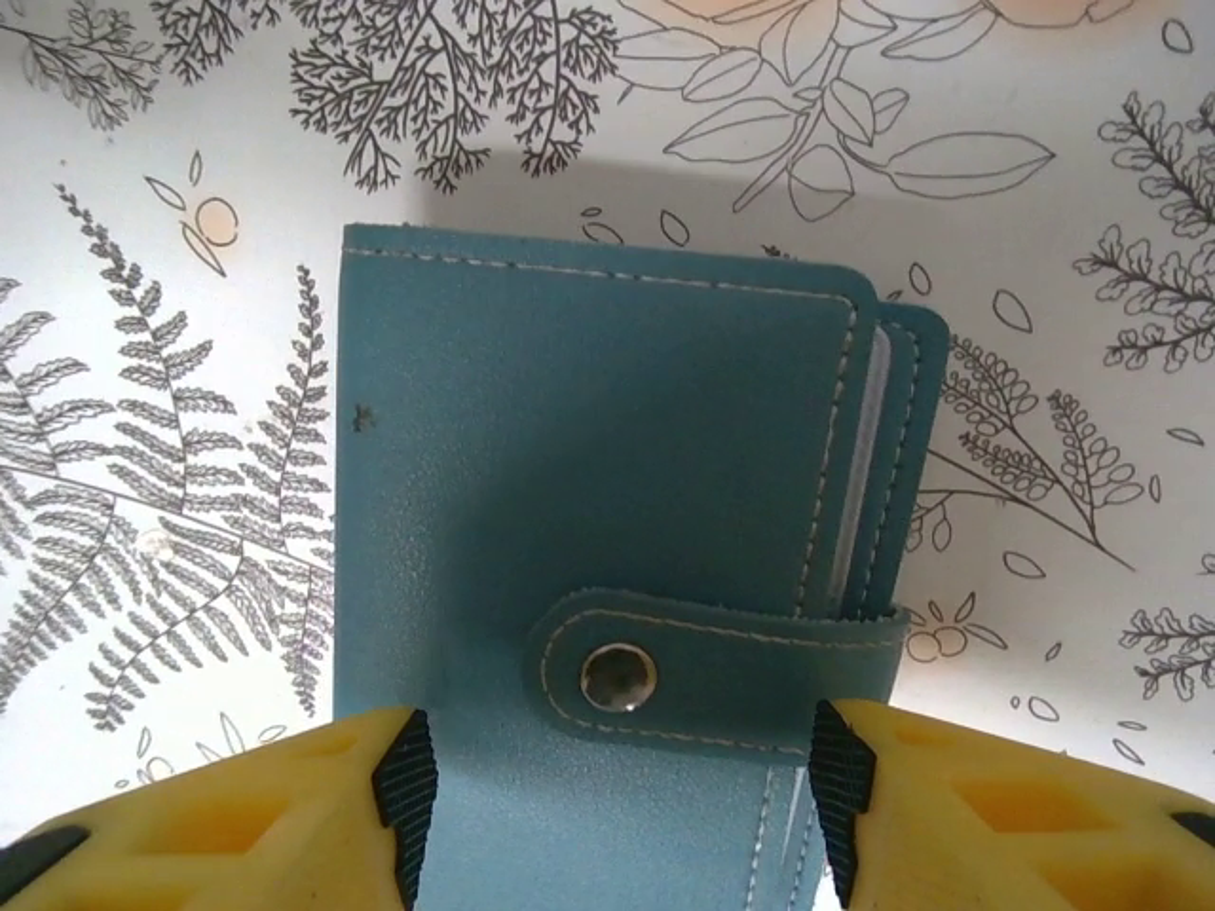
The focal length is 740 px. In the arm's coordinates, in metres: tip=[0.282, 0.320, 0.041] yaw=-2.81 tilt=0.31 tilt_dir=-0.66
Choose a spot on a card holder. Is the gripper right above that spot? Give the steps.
Card holder: at (608, 494)
Where the gripper would land: (625, 726)
Error right in the picture ≈ -0.001 m
Error up in the picture ≈ 0.030 m
Picture right, in the arm's axes = (cos(yaw), sin(yaw)) = (cos(-2.81), sin(-2.81)) = (-0.946, -0.326)
Picture up, in the arm's axes = (-sin(yaw), cos(yaw)) = (0.326, -0.946)
Move = error right × picture right + error up × picture up = -0.001 × (-0.946, -0.326) + 0.030 × (0.326, -0.946) = (0.011, -0.028) m
Goal = tip + move = (0.282, 0.320) + (0.011, -0.028) = (0.293, 0.292) m
Length of the move = √(0.011² + (-0.028)²) = 0.030 m
Lined up (within 0.02 m)? 0.030 ≥ 0.02, so no
